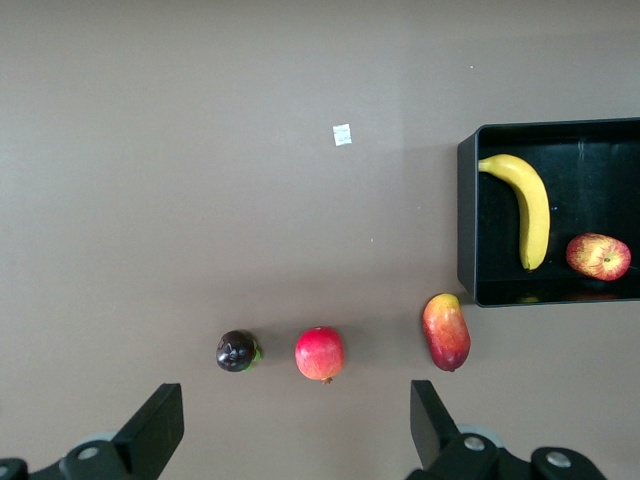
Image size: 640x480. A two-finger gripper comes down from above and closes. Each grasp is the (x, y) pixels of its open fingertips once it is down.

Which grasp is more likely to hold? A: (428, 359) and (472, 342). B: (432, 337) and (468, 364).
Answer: A

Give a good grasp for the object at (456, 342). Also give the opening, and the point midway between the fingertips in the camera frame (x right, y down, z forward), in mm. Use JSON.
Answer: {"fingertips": [[419, 337], [471, 323]], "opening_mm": 84, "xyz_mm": [192, 135, 606]}

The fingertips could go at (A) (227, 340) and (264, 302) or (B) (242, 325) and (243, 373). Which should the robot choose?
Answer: B

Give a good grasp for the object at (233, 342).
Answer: [[215, 337], [260, 360]]

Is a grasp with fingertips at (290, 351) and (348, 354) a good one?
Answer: Yes

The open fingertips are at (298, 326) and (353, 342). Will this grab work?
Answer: No

